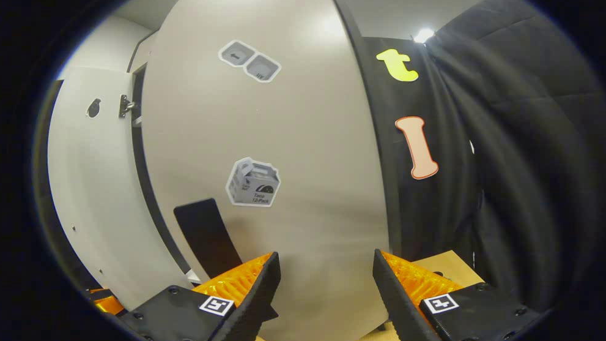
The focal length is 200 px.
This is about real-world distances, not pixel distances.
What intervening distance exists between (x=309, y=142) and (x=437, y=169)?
2.550ft

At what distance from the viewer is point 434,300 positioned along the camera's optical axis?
54 millimetres

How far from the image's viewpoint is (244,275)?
0.106m

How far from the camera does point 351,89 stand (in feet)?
0.698

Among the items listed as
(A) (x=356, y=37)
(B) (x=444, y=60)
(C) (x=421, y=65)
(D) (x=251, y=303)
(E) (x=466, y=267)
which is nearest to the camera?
(D) (x=251, y=303)

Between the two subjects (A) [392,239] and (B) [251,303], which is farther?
(A) [392,239]

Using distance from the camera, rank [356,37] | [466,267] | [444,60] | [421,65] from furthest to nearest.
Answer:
1. [421,65]
2. [444,60]
3. [466,267]
4. [356,37]

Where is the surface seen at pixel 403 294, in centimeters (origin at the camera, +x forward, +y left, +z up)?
(7.2, -5.0, -7.4)

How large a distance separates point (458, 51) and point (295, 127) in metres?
1.026

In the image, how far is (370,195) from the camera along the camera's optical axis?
231 millimetres

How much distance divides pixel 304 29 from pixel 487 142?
2.938 feet

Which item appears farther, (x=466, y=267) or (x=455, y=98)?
(x=455, y=98)

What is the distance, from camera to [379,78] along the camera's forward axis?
0.779m

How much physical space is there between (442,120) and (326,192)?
2.966 ft

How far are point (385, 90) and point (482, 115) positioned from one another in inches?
19.25

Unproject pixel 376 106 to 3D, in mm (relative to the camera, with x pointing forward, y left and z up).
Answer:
(219, -90, 92)

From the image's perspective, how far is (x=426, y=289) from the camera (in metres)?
0.070

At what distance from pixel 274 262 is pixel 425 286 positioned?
0.356ft

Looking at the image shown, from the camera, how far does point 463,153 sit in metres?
0.713

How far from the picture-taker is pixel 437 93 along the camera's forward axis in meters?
0.768

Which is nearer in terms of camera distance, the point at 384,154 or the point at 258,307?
the point at 258,307

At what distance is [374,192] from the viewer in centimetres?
23.1

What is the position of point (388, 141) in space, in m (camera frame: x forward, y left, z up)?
(0.227, -0.107, 0.042)
